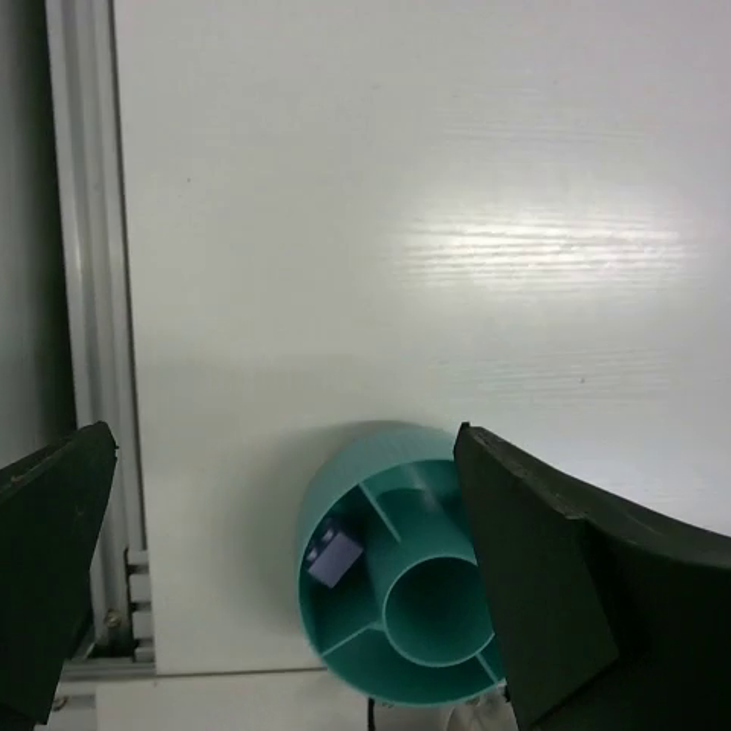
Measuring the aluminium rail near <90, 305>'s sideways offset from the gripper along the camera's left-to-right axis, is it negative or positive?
negative
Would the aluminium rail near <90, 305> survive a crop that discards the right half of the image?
yes
